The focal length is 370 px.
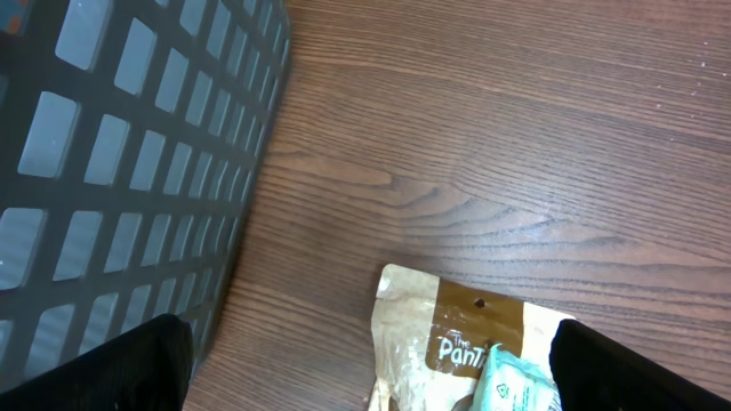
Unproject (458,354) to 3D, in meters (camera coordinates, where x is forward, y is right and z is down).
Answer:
(0.258, 0.064, 0.103)

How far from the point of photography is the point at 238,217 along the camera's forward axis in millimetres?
296

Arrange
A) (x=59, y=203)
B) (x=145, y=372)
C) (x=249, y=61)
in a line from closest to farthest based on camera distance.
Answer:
(x=145, y=372) → (x=59, y=203) → (x=249, y=61)

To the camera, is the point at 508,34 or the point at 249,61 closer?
the point at 249,61

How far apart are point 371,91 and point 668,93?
234 millimetres

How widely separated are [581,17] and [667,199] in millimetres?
159

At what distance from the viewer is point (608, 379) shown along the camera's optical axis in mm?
73

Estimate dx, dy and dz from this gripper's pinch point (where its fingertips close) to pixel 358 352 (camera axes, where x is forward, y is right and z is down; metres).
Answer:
(0.209, -0.006, 0.086)

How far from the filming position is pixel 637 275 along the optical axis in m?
0.280

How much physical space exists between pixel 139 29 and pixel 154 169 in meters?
0.058

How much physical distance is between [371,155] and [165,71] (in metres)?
0.185

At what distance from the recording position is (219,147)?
225 millimetres

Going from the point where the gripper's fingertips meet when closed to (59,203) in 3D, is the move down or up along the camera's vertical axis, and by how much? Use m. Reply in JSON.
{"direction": "up", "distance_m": 0.035}

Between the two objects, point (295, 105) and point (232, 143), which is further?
point (295, 105)

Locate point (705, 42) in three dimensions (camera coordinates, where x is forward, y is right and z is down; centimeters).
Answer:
(28.5, 26.3, -12.7)

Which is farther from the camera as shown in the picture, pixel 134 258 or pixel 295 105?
pixel 295 105

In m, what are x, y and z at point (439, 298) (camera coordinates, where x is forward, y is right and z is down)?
(0.275, 0.054, 0.068)

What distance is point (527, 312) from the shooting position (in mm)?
283

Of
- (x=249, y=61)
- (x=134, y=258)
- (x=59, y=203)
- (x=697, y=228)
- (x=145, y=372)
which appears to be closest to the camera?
(x=145, y=372)

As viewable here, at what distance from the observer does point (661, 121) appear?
0.285m

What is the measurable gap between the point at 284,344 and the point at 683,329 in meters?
0.309

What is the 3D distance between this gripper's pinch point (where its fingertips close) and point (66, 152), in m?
0.108

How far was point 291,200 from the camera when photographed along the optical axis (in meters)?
0.321

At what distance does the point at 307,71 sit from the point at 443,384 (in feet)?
0.899

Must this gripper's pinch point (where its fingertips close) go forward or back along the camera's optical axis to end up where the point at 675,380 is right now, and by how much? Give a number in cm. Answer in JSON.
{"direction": "back", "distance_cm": 3.2}

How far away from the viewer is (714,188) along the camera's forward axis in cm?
27.7

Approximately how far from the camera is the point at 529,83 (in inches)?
11.86
